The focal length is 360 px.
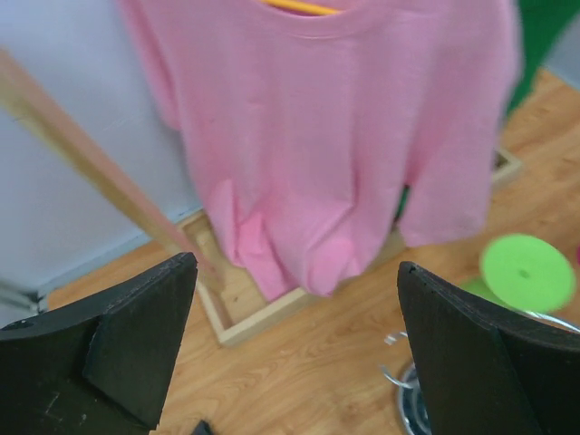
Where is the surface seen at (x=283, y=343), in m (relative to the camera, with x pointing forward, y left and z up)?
(0.561, 0.020, -0.194)

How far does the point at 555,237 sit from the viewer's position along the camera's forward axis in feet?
1.86

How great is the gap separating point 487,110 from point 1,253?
0.74 metres

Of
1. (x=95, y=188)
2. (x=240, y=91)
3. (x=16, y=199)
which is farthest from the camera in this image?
(x=16, y=199)

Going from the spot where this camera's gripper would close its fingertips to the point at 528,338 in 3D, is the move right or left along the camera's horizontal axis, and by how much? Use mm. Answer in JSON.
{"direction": "right", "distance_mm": 48}

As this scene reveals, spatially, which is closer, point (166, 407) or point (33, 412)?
point (33, 412)

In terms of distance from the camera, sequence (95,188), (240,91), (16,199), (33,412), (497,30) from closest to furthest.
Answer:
(33,412) < (497,30) < (95,188) < (240,91) < (16,199)

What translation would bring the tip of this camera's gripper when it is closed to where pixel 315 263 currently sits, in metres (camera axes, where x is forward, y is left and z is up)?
(0.369, -0.030, -0.043)

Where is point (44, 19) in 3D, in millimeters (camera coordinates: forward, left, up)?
(383, 275, 220)

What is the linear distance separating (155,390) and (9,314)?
0.73 metres

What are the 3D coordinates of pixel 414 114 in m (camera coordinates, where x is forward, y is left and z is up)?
(0.316, -0.107, 0.095)

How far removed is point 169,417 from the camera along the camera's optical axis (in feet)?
1.76

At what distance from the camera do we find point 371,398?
503 millimetres

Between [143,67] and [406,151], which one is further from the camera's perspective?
[143,67]

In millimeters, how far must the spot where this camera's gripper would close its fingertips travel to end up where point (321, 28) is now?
230

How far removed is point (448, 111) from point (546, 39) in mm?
157

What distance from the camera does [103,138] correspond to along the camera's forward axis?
51.9 centimetres

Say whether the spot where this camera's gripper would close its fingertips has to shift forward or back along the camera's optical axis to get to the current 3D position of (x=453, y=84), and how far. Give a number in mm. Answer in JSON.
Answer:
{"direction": "forward", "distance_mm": 134}

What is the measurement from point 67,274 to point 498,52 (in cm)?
77.8

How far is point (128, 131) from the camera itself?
52.9 cm

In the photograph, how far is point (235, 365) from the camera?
55.6 centimetres

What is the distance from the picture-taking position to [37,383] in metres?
0.06

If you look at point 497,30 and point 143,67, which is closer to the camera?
point 497,30

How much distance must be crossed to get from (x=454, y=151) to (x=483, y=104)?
0.06 meters

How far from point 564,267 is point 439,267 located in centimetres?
26.3

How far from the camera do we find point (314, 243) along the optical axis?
1.650ft

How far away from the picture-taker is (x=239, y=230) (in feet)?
2.07
